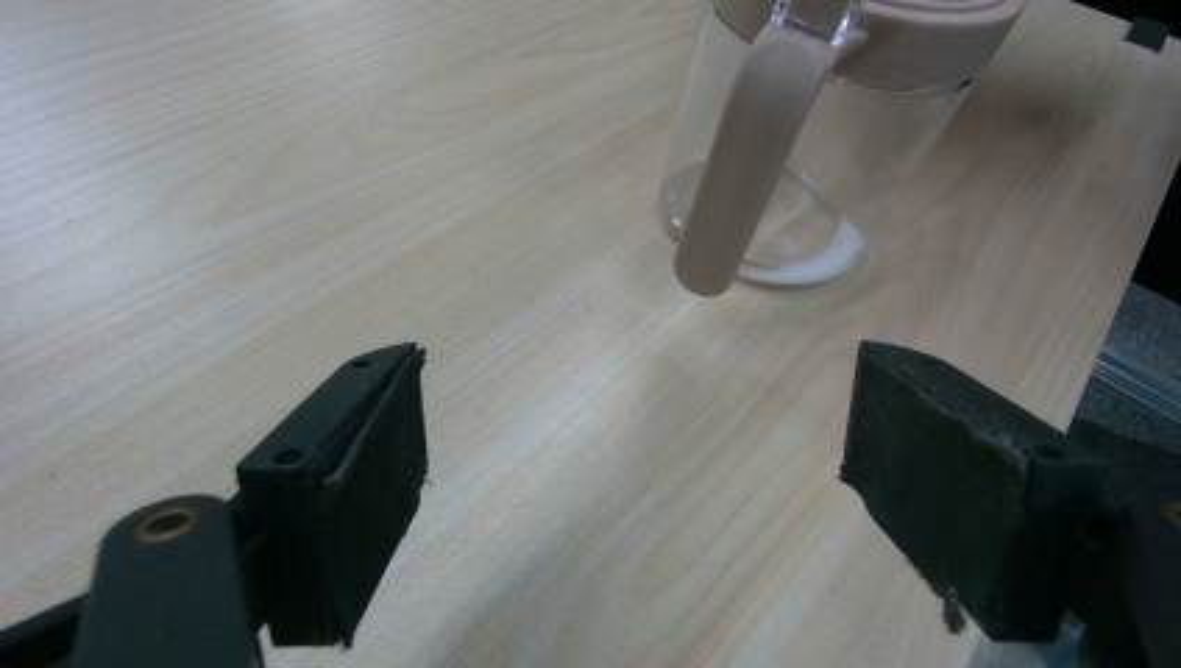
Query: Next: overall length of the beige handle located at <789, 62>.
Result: It's 6.8 centimetres long.
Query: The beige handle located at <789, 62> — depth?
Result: It's roughly 12.7 centimetres from the lens.
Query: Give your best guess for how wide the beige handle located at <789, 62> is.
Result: I'd put it at 1.7 centimetres.
